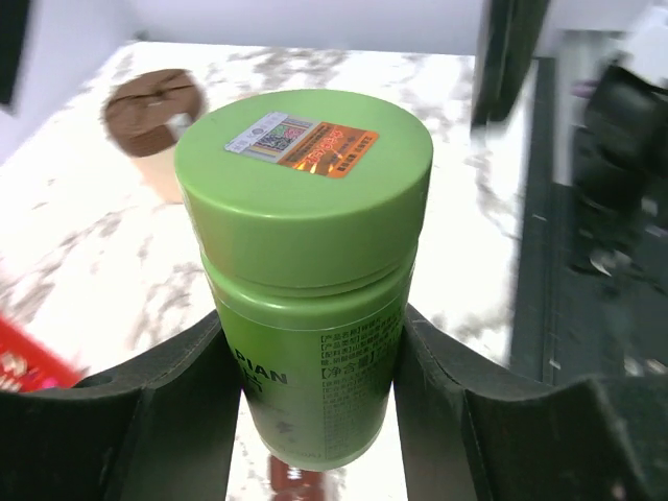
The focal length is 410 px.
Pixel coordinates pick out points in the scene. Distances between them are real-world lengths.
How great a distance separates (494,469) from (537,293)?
36.1cm

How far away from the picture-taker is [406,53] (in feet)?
2.023

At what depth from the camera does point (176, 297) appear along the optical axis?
0.425 metres

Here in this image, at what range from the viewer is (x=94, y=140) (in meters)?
0.599

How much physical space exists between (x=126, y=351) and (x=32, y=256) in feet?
0.668

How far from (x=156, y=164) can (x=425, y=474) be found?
43.9cm

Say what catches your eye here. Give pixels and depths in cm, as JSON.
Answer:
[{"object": "bottle", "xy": [303, 261], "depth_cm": 6.8}]

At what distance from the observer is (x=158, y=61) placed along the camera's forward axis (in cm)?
70.3

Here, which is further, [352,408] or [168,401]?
[352,408]

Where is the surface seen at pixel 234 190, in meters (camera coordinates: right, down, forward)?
(-0.017, -0.011, 0.066)

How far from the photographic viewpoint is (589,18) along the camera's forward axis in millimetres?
560

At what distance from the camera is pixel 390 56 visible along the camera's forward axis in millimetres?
618

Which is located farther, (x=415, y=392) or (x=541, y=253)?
(x=541, y=253)

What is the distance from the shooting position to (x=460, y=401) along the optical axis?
0.062 m

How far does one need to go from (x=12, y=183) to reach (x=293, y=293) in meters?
0.676

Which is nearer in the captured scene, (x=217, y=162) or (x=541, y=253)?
(x=217, y=162)

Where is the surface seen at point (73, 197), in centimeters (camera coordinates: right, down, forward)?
(-34.7, -7.6, 53.3)

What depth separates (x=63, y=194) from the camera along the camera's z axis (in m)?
0.540
